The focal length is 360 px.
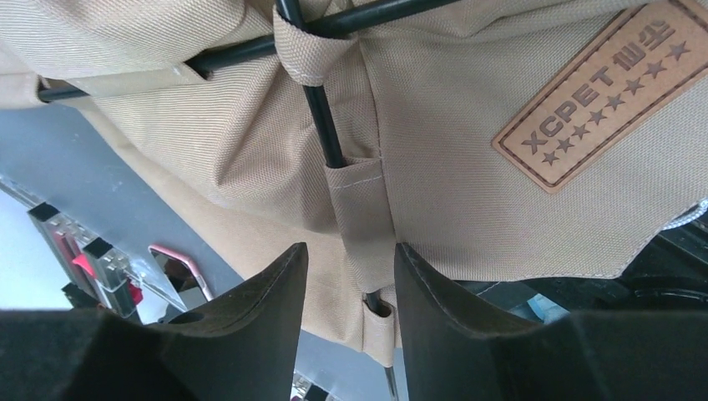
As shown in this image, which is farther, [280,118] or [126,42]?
[280,118]

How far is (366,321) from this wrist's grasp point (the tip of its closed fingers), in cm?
6.6

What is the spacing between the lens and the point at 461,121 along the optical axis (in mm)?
127

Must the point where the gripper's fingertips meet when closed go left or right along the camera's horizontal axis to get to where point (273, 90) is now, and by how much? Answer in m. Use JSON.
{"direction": "left", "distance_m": 0.026}

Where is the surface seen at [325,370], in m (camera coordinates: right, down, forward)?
(-0.039, 0.223, 0.483)

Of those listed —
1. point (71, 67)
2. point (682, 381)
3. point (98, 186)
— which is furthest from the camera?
point (98, 186)

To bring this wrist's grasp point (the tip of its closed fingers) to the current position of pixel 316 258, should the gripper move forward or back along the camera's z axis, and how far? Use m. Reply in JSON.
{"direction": "forward", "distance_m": 0.059}

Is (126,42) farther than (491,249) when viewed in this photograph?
No

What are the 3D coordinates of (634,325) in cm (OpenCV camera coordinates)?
(2.6, 1.1, 3.3)

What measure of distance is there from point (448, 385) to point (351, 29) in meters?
0.085

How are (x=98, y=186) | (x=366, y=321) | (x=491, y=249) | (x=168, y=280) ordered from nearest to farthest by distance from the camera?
(x=491, y=249), (x=366, y=321), (x=98, y=186), (x=168, y=280)

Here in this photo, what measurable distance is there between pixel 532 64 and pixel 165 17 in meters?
0.108

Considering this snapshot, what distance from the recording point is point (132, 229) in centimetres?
48.1

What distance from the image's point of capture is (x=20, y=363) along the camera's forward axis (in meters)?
0.031

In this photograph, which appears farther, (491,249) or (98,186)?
(98,186)

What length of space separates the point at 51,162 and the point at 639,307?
61.5cm

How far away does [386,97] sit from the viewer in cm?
12.5

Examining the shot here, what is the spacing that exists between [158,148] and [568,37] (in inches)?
6.06

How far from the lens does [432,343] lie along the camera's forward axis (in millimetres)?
76

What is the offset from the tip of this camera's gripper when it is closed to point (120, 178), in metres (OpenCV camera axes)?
(-0.259, -0.049, 0.250)

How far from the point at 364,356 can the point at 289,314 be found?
1.064ft

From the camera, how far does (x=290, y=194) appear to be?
0.139m

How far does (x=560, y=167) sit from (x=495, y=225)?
0.033 meters

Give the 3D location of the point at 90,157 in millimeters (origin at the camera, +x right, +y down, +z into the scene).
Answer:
(-297, -53, 402)

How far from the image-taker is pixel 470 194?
141 mm

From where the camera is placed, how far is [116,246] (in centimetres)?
55.7

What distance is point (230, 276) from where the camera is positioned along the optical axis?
430 mm
